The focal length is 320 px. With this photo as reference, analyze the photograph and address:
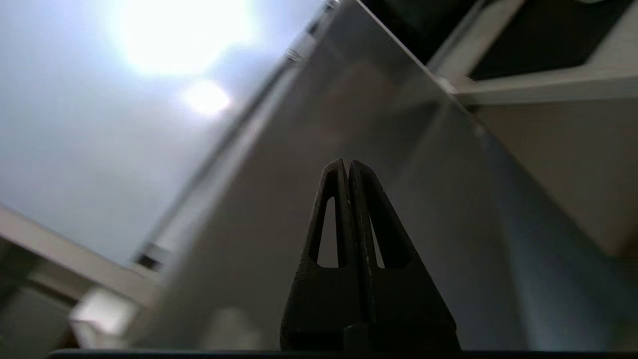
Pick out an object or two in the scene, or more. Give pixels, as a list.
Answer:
- grey panel [348,124]

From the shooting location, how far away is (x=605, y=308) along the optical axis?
32.05 inches

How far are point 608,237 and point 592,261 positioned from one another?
157 millimetres

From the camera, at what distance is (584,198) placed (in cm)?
83.4

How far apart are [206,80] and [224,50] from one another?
0.058 metres

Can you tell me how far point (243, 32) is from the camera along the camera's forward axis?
1.737ft

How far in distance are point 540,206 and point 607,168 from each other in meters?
0.274

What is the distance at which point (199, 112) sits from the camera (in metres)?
0.535

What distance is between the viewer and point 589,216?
2.772ft

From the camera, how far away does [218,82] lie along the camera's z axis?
534mm

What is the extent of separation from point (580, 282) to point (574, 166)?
0.287m

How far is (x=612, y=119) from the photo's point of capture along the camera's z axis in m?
0.809

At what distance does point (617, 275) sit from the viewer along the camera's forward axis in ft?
2.640

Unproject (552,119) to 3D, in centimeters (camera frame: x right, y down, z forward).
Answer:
(56.5, -15.0, 77.4)

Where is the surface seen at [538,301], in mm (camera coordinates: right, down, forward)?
(524, 287, 763)
